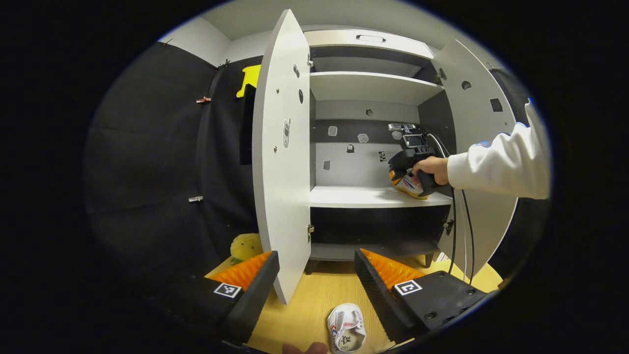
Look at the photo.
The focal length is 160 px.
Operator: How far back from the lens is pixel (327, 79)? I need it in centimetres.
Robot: 45.4 cm.
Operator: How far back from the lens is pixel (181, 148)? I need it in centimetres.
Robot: 67.6 cm.
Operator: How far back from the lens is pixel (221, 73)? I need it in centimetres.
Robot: 79.9 cm.
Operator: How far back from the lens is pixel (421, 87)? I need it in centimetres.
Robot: 38.3 cm.
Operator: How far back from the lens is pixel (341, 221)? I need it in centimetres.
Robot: 69.5 cm.
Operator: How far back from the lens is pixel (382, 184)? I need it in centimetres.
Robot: 67.4 cm.
